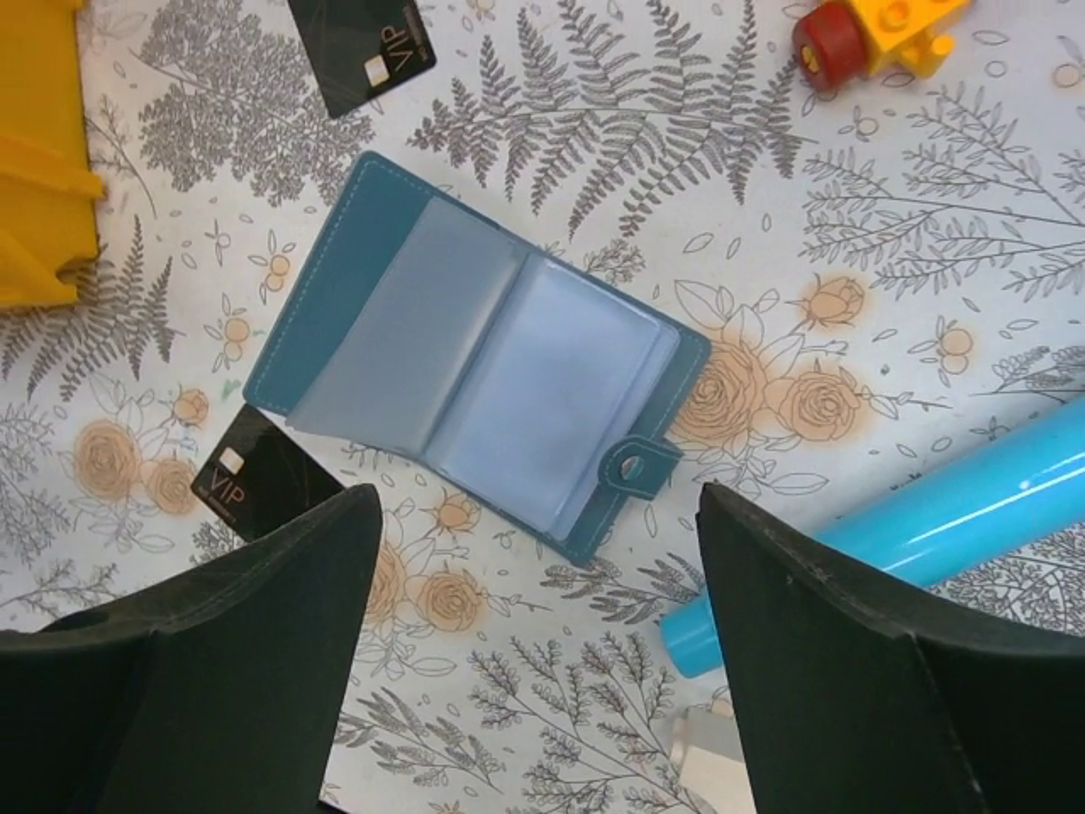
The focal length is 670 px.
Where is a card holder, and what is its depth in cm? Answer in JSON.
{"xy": [465, 355], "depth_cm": 27.4}
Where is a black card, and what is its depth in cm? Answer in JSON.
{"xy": [367, 46], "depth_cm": 28.5}
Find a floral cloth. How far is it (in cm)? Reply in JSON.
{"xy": [872, 246], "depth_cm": 24.5}
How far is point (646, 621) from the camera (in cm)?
27.0
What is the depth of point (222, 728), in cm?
7.7
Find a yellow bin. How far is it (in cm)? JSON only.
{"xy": [51, 190], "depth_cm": 29.2}
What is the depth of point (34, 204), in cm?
28.3
